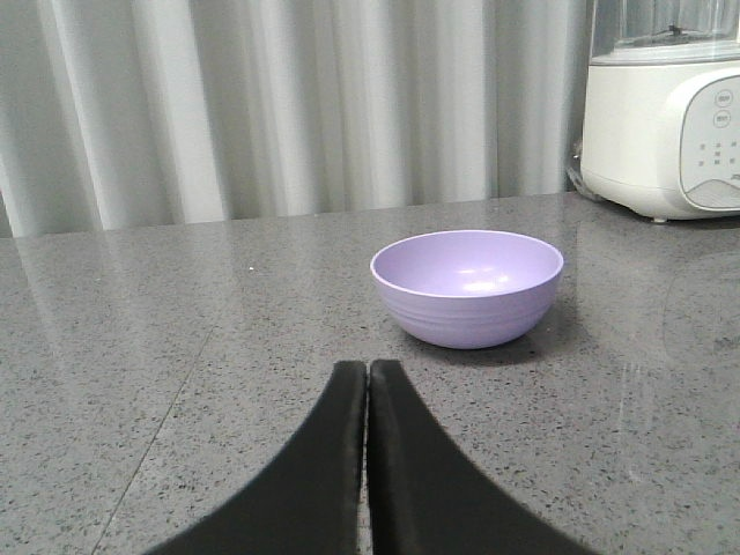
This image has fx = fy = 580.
Please estimate how far the bowl near (468,286) lies ahead of the gripper tips along its pointing axis. Round it.
Approx. 32 cm.
Must the jaws be moved left so they line up with the bowl near (468,286)?
No.
